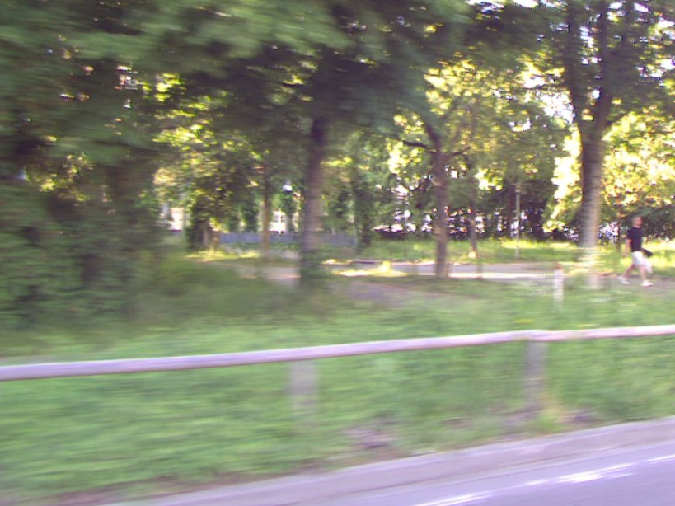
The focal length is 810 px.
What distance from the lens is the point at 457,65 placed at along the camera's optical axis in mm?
12939

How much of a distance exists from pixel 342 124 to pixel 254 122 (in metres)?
1.31

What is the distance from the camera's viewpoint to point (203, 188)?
3523cm

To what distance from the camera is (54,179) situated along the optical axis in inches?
480

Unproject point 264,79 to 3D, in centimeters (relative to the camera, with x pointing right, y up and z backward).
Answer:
(-95, 221, -1076)

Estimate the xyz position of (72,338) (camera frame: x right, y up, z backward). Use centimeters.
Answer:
(-334, -103, -1046)

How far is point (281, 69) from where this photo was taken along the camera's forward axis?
11.1 meters

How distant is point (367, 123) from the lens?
39.6 feet

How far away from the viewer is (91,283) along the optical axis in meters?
11.6

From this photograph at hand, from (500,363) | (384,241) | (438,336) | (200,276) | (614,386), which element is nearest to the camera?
(614,386)

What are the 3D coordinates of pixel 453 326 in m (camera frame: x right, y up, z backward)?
(1.21, -0.73, -8.33)

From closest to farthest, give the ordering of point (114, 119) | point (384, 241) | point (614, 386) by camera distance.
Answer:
point (614, 386)
point (114, 119)
point (384, 241)

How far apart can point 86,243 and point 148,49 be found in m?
3.38

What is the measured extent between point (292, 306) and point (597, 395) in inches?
264

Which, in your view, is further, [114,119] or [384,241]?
[384,241]

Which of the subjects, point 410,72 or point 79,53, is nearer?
point 79,53

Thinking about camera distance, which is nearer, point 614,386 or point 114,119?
point 614,386

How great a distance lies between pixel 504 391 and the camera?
7026 mm

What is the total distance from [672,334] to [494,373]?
163 cm

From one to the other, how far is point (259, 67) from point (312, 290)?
375 cm

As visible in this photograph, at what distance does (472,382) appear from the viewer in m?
7.02

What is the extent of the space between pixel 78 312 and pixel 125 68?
3.59 meters

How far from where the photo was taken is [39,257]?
11.2 m
